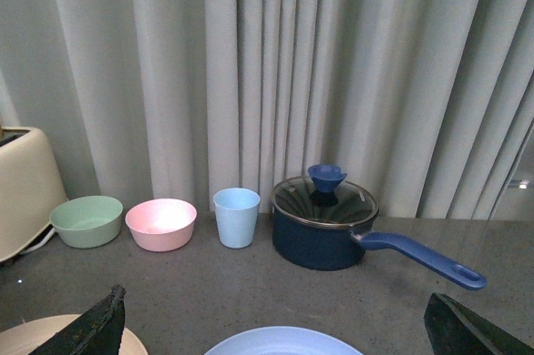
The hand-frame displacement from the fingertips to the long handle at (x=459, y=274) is 23.8 cm to the right, 18.7 cm down and 25.0 cm forward.
